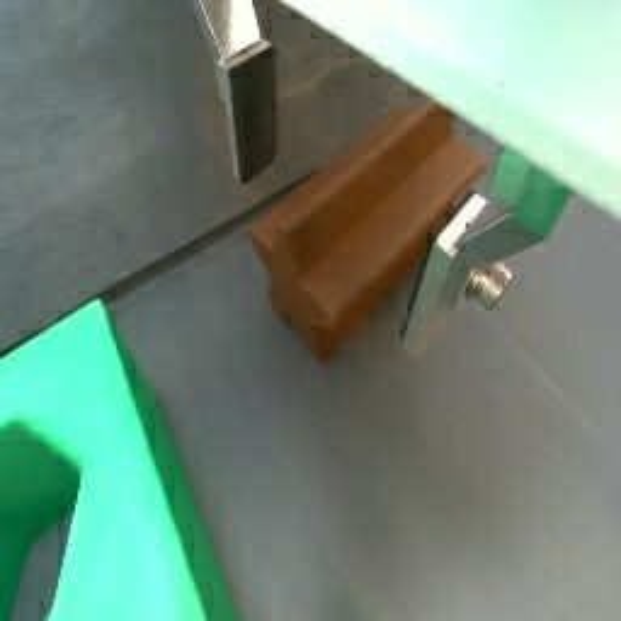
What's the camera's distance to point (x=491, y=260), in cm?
10.3
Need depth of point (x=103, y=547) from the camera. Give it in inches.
3.6
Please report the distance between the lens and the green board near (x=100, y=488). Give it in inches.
3.9
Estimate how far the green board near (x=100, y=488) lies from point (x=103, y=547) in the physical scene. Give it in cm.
1.2
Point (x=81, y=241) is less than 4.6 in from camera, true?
nope
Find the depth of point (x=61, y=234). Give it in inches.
7.1
